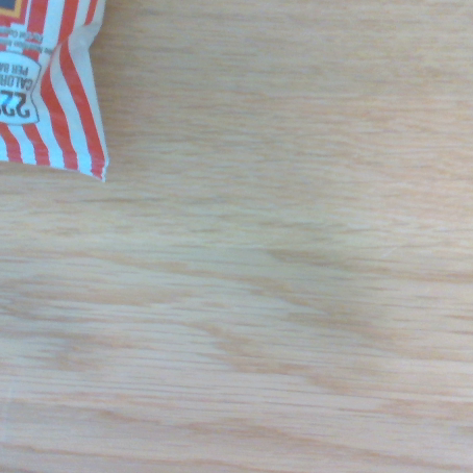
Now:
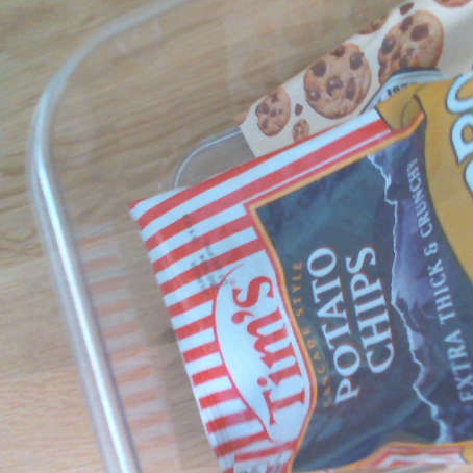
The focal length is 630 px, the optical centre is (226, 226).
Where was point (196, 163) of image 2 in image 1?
out of view
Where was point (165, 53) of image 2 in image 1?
out of view
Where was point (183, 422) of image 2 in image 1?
out of view
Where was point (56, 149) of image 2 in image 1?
out of view
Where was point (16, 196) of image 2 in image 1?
out of view
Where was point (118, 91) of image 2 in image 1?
out of view
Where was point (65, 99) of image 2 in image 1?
out of view
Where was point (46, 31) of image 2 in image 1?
out of view
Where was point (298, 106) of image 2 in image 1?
out of view
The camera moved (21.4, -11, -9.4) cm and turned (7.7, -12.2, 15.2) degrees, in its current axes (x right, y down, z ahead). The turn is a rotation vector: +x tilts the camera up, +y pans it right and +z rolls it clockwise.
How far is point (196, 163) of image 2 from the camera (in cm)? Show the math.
In image 1: out of view, so can't triangulate
Depth ~ 27.0 cm
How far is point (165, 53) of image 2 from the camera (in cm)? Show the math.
In image 1: out of view, so can't triangulate
Depth ~ 28.0 cm
